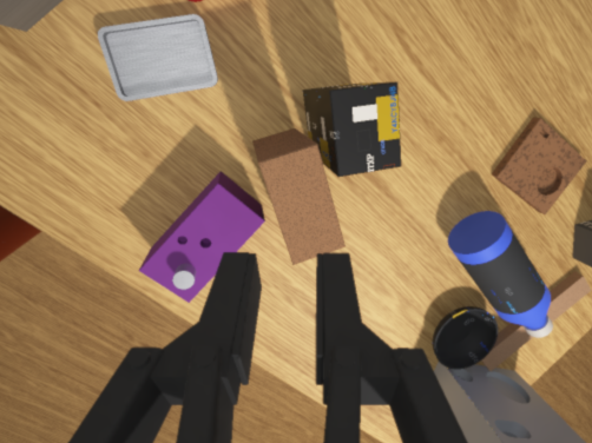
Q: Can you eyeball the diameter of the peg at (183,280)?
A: 0.6 inches.
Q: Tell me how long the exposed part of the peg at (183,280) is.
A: 0.5 inches.
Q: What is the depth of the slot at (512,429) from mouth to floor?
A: 0.6 inches.
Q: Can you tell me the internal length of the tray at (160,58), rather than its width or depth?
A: 2.8 inches.
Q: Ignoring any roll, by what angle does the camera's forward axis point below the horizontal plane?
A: 69 deg.
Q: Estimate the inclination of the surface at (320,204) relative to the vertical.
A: 90 deg.
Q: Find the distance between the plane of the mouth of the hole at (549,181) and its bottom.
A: 0.3 inches.
